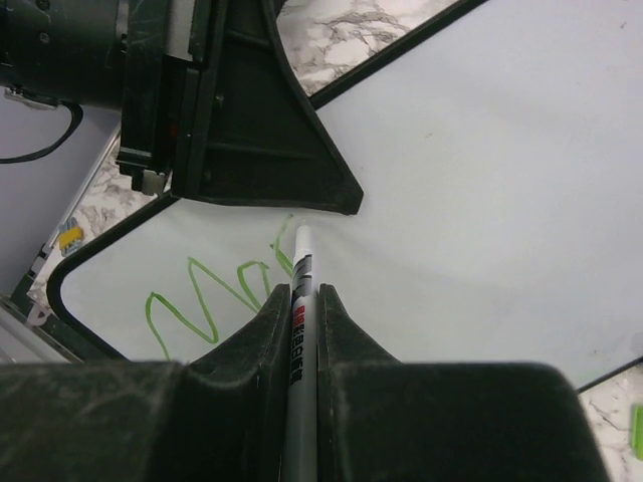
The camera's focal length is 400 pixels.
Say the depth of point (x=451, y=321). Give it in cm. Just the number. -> 24
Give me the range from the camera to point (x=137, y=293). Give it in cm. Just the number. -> 20
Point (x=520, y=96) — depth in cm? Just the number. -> 19
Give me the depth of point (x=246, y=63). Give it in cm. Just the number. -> 14
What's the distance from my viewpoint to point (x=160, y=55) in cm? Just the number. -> 12
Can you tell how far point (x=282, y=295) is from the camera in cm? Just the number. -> 13
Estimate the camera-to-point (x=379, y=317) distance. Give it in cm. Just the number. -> 23
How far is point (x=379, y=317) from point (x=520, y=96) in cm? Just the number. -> 14
